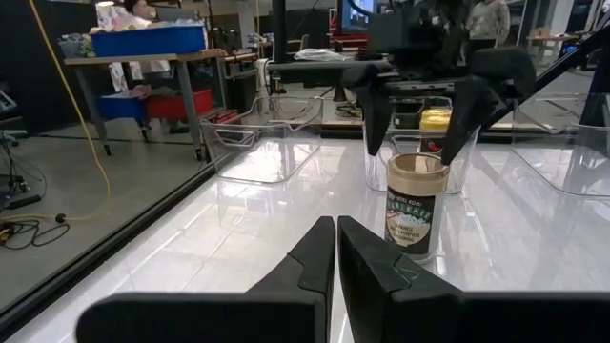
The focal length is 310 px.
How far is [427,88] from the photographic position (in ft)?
1.044

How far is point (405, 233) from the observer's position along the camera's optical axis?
329 mm

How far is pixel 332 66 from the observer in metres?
1.067

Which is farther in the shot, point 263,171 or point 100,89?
point 100,89

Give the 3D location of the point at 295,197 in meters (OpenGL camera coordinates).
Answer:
(-0.019, -0.036, -0.497)

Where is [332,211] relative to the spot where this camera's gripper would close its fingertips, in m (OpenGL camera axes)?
(0.026, -0.035, -0.344)

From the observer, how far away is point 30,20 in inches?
148.76

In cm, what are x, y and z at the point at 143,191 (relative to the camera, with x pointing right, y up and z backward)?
(-137.6, -13.1, -257.3)

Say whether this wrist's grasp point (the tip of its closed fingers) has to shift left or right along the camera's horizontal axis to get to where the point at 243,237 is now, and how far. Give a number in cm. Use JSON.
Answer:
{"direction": "left", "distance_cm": 9.4}

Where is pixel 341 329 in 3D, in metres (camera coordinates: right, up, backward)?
(0.030, -0.134, -0.267)

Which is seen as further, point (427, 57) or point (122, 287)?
point (122, 287)

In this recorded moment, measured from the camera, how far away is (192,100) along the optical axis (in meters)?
2.928

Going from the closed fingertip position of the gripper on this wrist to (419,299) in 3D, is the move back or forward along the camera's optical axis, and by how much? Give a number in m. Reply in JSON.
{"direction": "back", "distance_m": 0.063}

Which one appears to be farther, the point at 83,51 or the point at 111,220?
the point at 83,51

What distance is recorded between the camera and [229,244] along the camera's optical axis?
15.46 inches

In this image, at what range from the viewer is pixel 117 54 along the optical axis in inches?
110.14

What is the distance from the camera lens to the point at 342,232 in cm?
9.2

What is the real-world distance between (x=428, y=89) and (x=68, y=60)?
366.2cm

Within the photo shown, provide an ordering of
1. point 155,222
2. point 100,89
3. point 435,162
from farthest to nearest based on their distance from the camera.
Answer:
point 100,89 > point 155,222 > point 435,162

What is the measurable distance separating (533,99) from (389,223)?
0.515 meters

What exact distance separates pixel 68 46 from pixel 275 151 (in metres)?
3.428

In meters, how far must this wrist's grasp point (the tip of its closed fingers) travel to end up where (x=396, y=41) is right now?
0.213

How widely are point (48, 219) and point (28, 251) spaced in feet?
1.328

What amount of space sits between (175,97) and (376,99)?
311.8 cm

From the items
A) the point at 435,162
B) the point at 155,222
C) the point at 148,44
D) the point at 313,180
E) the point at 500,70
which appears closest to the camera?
the point at 500,70

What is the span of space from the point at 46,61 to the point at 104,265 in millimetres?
5047

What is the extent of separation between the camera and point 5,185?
2567 millimetres
